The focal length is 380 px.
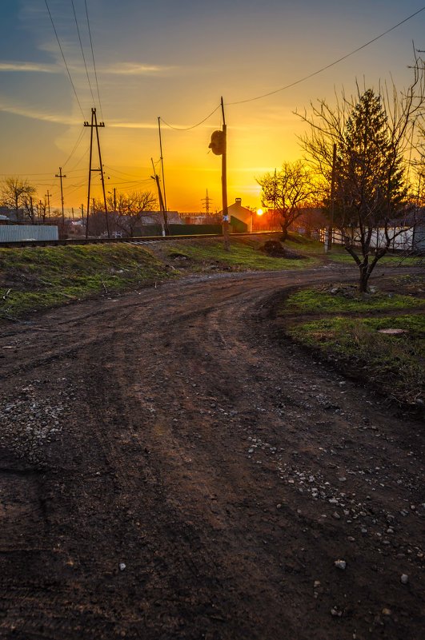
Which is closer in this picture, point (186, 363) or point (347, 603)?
point (347, 603)

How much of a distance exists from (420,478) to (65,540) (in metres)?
3.19

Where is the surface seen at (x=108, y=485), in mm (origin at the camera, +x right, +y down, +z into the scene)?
(-965, 1537, 3572)

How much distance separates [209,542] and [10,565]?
1427mm

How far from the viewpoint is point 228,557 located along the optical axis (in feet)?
9.20

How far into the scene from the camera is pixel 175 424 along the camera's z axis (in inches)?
183

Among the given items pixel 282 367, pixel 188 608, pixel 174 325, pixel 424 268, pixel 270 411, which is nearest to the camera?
pixel 188 608

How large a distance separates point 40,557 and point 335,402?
3858 millimetres

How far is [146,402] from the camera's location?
17.3ft

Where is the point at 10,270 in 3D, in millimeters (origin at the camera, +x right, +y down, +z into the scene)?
(-6912, -1694, 13141)

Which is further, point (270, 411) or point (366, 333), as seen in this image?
point (366, 333)

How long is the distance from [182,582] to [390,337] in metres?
6.53

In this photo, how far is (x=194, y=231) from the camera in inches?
2366

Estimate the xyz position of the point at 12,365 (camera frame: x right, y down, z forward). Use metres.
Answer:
(-3.46, 0.79, 6.65)

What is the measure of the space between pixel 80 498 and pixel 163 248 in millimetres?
20872

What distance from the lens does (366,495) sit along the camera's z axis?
11.2ft

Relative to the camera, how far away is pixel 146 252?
67.4 ft

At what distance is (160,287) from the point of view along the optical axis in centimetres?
1528

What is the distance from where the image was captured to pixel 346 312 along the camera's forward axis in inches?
414

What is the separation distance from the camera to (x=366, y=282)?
12594 millimetres

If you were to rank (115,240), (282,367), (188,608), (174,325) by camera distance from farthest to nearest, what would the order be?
(115,240)
(174,325)
(282,367)
(188,608)

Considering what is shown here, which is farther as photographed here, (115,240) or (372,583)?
(115,240)

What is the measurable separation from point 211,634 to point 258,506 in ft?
3.70
